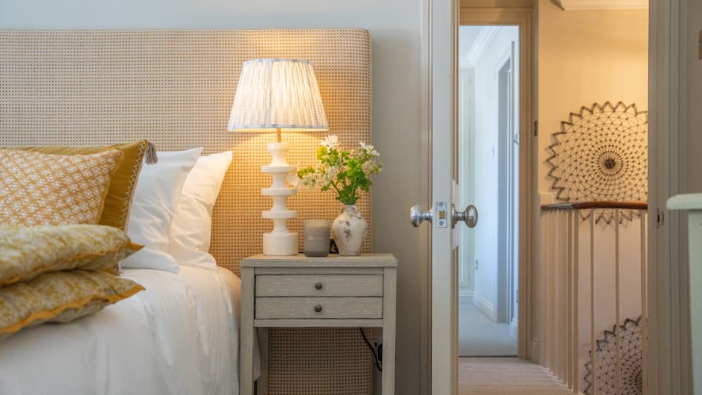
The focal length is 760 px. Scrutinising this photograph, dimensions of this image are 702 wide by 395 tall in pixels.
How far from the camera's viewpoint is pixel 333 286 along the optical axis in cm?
233

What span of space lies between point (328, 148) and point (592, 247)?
2.06 meters

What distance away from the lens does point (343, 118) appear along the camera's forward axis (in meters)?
2.71

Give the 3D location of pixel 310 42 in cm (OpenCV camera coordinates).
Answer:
(-15, -56, 272)

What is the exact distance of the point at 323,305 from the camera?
91.8 inches

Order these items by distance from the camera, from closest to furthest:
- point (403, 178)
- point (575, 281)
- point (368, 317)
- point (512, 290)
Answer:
point (368, 317) < point (403, 178) < point (575, 281) < point (512, 290)

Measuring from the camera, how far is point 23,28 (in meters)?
2.80

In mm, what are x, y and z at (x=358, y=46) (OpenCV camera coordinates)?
(27, -536, 2690)

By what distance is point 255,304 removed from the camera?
2.33 meters

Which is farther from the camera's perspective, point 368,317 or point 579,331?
point 579,331

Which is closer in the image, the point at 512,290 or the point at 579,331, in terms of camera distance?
the point at 579,331

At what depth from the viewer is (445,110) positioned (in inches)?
67.8

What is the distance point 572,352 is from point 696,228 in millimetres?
2698

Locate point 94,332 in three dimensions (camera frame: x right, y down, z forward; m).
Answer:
(-0.49, 0.26, 1.46)

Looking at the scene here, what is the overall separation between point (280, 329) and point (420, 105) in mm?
953

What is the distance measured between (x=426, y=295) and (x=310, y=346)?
0.46 metres

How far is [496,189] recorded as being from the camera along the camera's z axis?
5.94 metres

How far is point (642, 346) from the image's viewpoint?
373cm

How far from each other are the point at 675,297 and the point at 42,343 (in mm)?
2220

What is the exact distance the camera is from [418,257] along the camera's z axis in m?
2.77

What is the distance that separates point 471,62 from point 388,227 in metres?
4.82

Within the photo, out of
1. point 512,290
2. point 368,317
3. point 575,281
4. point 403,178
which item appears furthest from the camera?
point 512,290

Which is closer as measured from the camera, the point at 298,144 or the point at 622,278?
the point at 298,144
